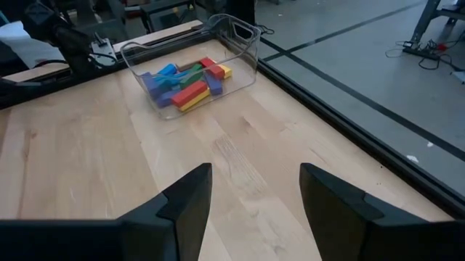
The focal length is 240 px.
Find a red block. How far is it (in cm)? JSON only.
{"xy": [197, 87], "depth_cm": 47.2}
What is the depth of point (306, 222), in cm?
29.4
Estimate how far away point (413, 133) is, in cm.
148.6
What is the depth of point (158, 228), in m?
0.049
